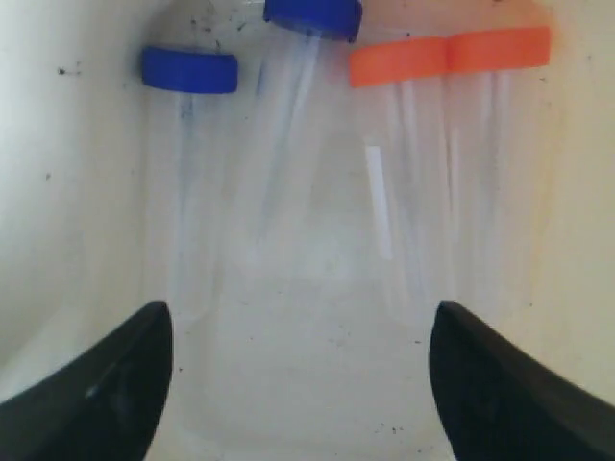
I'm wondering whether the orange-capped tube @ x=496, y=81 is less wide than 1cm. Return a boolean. false
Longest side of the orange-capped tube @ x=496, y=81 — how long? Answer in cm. 12.1cm
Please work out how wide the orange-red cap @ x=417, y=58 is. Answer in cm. 1.3cm
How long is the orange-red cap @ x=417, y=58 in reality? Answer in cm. 3.5cm
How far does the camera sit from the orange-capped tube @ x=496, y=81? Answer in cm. 18.9cm
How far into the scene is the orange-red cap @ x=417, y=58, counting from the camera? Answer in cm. 16.8cm
